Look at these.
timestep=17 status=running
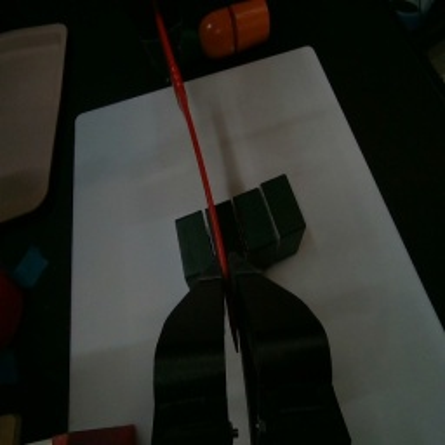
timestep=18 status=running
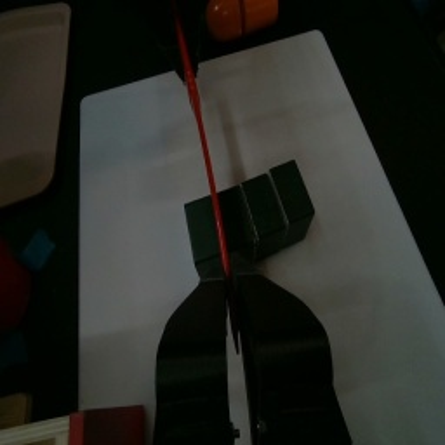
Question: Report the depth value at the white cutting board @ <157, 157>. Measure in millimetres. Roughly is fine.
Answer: It's 230 millimetres away.

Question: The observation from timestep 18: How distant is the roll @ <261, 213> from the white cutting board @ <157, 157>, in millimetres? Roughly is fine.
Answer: Looks like 107 millimetres.

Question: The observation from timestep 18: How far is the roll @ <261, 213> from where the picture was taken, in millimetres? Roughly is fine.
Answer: Looks like 170 millimetres.

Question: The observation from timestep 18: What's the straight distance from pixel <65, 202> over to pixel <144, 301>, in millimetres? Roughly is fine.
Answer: Around 102 millimetres.

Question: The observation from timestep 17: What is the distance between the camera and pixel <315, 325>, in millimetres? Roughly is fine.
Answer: I'd estimate 78 millimetres.

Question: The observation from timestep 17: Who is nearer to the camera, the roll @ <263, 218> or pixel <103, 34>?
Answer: It's the roll @ <263, 218>.

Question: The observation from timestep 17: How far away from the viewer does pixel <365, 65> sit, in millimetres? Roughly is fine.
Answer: I'd estimate 258 millimetres.

